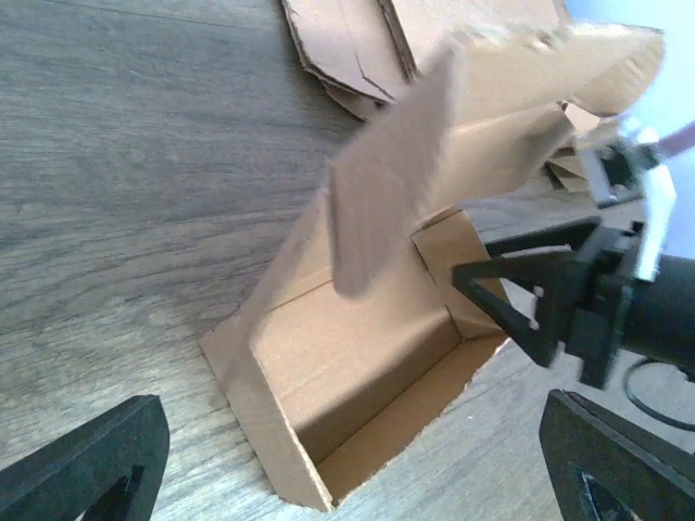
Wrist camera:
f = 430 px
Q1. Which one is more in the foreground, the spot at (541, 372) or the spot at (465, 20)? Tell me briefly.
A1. The spot at (541, 372) is nearer.

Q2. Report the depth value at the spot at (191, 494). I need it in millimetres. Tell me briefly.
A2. Looks like 194mm.

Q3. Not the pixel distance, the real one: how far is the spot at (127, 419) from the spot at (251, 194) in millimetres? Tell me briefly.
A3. It's about 199mm.

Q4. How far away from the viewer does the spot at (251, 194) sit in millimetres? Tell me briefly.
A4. Approximately 263mm.

